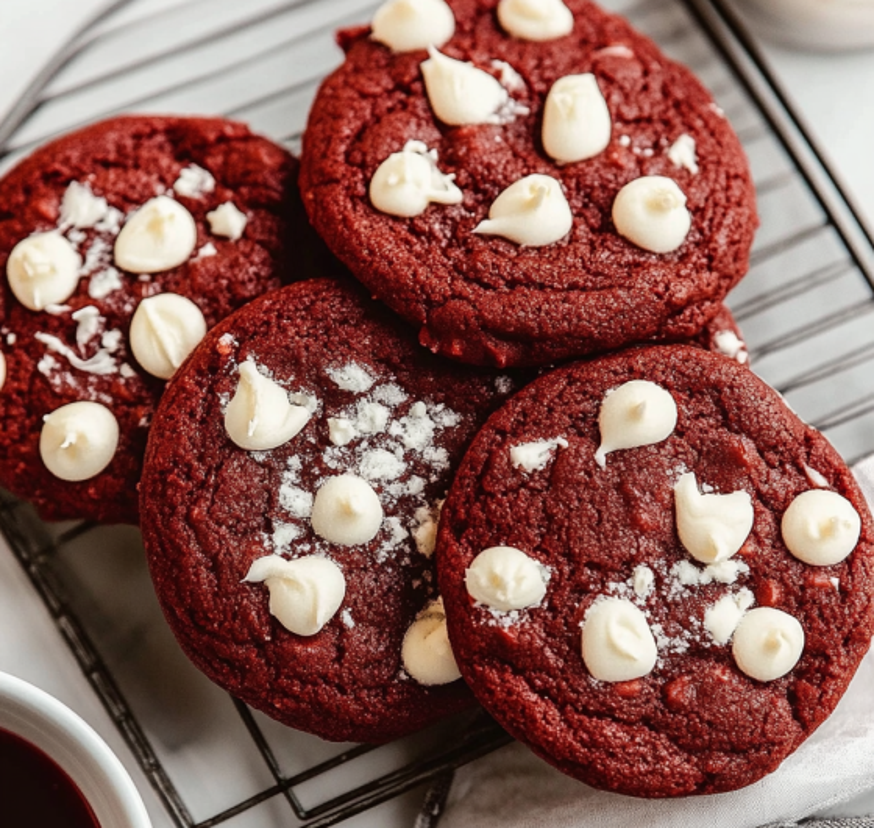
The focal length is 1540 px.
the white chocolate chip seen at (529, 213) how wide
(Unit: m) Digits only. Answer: 0.011
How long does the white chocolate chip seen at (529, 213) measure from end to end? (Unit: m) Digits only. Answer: 0.016
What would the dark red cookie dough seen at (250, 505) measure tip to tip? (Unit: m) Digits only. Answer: 0.074
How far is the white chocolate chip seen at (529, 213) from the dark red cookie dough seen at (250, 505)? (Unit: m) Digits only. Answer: 0.067
